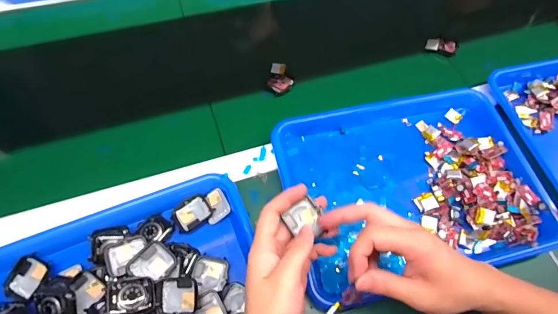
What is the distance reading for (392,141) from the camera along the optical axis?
1.552 feet

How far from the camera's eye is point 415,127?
48.5 centimetres

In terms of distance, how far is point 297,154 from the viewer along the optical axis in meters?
0.47

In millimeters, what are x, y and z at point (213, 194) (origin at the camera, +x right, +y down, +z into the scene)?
(-81, 47, 432)

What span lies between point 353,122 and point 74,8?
0.53 metres

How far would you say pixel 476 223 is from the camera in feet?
1.30

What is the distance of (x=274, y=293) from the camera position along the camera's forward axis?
27.1 centimetres

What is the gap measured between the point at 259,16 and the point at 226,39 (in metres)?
0.13

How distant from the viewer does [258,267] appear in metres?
0.29

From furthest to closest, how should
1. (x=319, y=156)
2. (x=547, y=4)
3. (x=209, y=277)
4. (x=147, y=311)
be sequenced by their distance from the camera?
1. (x=547, y=4)
2. (x=319, y=156)
3. (x=209, y=277)
4. (x=147, y=311)

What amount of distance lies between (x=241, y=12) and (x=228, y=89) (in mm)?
242

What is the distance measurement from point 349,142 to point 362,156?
2.6 centimetres

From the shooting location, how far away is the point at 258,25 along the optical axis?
1.08 meters

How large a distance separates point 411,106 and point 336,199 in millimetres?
189

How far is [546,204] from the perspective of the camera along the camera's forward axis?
402mm

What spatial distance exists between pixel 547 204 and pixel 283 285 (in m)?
0.36

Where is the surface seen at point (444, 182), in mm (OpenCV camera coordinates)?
(217, 33, 425)

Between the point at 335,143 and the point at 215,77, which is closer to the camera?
the point at 335,143

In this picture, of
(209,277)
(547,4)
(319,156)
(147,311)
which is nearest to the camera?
(147,311)

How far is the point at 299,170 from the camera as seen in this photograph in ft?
1.49

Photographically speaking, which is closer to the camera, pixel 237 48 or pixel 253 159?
pixel 253 159

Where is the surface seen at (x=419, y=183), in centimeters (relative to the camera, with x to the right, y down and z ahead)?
(19.1, 3.5, 44.2)
